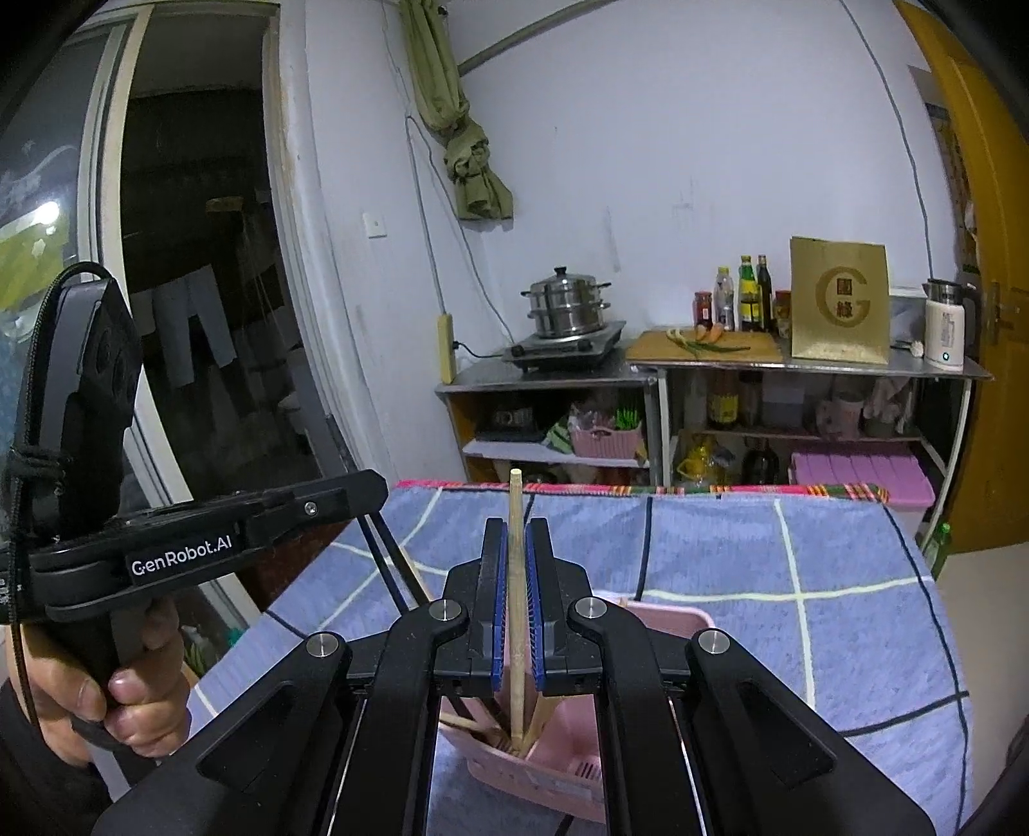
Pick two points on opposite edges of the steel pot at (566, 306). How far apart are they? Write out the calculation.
Actual size ≈ 23.3 cm
Edges: (530, 309), (600, 294)
Size in pixels = √((600 - 530)² + (309 - 294)²) = 72 px
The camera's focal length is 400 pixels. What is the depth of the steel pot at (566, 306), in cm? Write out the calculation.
Depth = focal length · actual size / size in pixels = 400 · 23.3 / 72 = 129.4 cm
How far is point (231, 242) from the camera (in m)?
2.100
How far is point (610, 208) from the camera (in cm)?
127.2
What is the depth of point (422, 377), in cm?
129.8
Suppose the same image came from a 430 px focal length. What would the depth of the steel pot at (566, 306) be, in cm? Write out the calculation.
Depth = focal length · actual size / size in pixels = 430 · 23.3 / 72 = 139.2 cm
